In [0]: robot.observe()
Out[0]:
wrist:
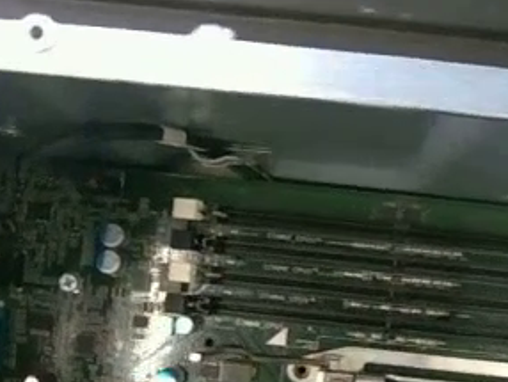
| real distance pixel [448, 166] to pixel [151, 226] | 0.10m |
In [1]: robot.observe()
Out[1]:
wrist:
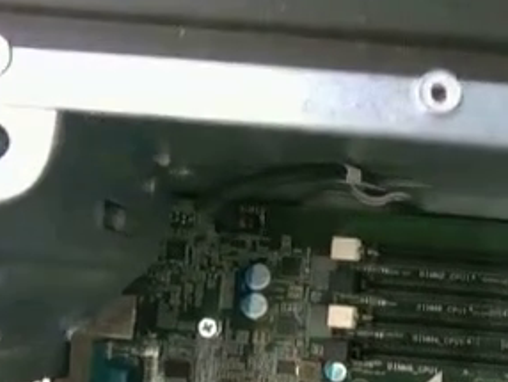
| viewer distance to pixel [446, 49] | 0.08m |
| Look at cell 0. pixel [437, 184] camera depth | 0.22m |
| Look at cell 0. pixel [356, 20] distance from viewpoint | 0.09m |
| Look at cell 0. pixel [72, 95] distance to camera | 0.17m |
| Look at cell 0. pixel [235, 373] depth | 0.23m |
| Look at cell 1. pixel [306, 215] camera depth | 0.23m |
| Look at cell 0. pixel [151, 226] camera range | 0.25m |
